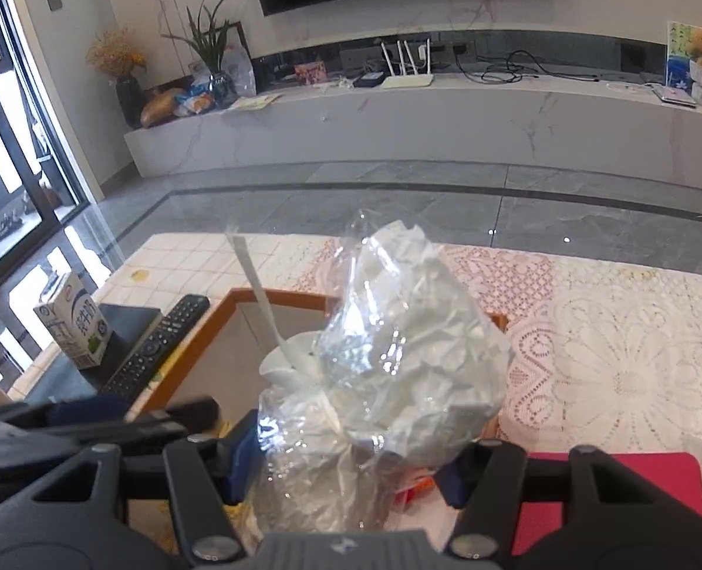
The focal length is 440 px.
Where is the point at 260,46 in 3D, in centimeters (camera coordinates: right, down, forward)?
(-42.4, -115.1, 185.2)

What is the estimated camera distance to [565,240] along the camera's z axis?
114.9 centimetres

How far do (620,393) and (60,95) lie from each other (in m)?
2.71

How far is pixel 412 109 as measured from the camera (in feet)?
5.15

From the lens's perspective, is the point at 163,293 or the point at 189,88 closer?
the point at 163,293

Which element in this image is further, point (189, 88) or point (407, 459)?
point (189, 88)

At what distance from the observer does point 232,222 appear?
1644 millimetres

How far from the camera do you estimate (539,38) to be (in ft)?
4.59

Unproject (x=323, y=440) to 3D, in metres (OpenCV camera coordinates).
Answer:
(-0.007, 0.039, 0.107)

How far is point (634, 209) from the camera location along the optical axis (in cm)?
120.1

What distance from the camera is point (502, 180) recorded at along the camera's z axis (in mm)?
1463

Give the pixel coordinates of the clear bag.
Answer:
[388,355]

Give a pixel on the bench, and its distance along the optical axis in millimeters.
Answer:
[616, 332], 372 millimeters

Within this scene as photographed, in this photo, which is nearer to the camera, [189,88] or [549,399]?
[549,399]

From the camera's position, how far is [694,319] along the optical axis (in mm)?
358

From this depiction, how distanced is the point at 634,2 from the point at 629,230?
918 mm

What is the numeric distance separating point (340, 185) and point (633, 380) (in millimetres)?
1460

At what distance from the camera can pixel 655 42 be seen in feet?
3.86

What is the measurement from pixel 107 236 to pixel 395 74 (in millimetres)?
1513
